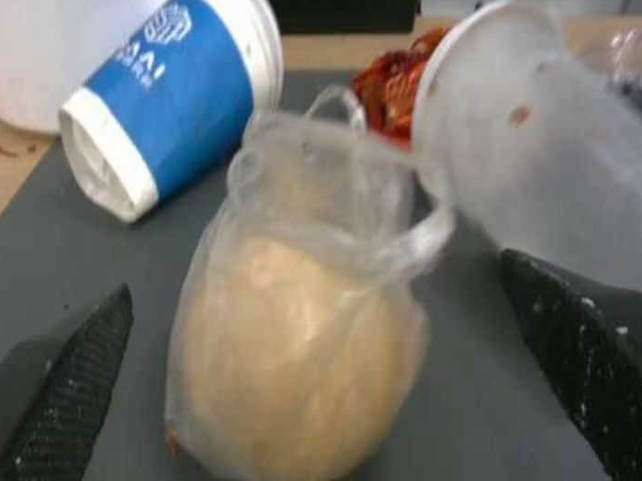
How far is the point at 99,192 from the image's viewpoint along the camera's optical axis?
24.5 cm

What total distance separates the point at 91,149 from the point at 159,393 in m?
0.122

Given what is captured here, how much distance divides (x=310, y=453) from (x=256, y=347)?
2.8 centimetres

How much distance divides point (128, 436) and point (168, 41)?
0.550ft

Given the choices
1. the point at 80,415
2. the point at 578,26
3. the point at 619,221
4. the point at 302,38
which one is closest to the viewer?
the point at 80,415

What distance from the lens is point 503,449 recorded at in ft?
0.519

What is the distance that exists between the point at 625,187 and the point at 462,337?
2.78 inches

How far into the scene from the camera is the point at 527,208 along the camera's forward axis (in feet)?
0.621

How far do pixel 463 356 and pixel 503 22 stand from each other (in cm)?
12.2

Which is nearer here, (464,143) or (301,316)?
(301,316)

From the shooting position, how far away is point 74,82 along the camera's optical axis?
0.286m

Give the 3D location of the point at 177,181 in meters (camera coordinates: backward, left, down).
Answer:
(-0.249, 0.082, -0.025)

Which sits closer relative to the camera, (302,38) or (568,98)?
(568,98)

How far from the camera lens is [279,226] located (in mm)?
111

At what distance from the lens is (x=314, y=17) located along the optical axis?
572 mm

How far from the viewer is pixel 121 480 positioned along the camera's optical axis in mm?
136

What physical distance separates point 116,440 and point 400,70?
0.312m

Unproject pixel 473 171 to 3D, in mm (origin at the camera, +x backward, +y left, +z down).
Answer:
(-214, -69, -24)

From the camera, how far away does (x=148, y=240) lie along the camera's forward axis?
0.752ft

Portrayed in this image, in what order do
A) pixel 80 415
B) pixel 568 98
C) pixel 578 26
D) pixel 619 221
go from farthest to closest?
pixel 578 26 > pixel 568 98 > pixel 619 221 > pixel 80 415

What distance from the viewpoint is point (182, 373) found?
133 mm

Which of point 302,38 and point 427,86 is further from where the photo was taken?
point 302,38

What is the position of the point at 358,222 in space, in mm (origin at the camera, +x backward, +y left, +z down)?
(-129, -10, -4)
